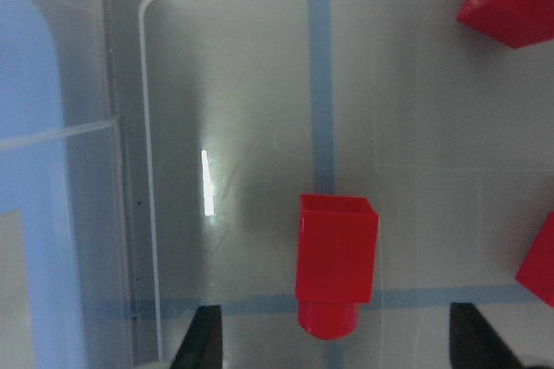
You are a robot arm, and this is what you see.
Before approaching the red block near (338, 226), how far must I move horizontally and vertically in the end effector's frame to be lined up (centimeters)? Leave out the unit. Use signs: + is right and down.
[0.4, -2.6]
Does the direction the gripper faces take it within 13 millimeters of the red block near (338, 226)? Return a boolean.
False
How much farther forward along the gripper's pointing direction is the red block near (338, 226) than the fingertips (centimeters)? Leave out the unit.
2.8
